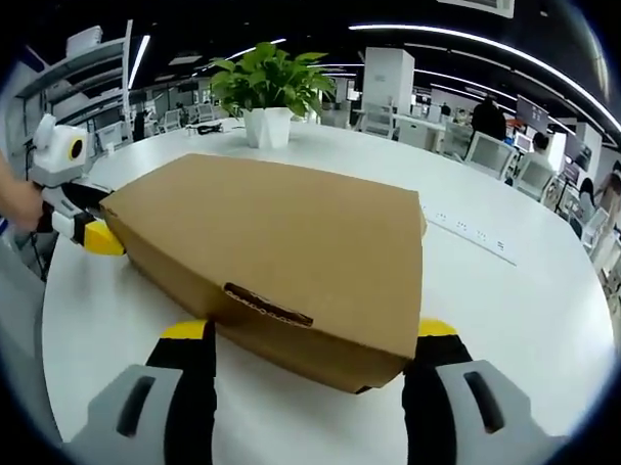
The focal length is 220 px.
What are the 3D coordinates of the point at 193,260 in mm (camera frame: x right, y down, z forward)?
(-60, 15, 100)

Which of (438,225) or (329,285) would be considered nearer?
(329,285)

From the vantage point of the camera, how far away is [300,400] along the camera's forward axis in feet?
0.384

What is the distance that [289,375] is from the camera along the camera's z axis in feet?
0.434

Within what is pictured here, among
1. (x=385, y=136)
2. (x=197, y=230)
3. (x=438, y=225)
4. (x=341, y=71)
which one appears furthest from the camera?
(x=341, y=71)

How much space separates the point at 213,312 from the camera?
116 millimetres

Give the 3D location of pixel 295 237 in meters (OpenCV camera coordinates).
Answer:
(-0.008, 0.003, 0.116)

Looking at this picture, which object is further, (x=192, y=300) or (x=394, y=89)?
(x=394, y=89)

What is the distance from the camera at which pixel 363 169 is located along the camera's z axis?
492 millimetres

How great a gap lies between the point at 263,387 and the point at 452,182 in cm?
60.1

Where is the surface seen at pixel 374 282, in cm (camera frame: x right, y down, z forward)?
(2.8, 2.2, 9.0)

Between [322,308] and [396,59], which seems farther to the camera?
[396,59]

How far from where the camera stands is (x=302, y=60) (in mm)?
486

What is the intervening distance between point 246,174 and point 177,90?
7.029 meters

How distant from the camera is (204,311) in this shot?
0.125 meters

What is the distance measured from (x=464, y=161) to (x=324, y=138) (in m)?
1.518

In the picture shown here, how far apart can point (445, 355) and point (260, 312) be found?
0.080 metres

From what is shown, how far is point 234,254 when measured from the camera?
0.342 ft

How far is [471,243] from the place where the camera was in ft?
0.868

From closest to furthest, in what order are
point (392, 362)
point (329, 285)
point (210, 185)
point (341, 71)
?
point (392, 362), point (329, 285), point (210, 185), point (341, 71)

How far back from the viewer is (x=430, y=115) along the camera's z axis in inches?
155.99

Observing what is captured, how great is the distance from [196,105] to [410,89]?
5.618 metres

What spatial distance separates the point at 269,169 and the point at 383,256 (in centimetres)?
14.0
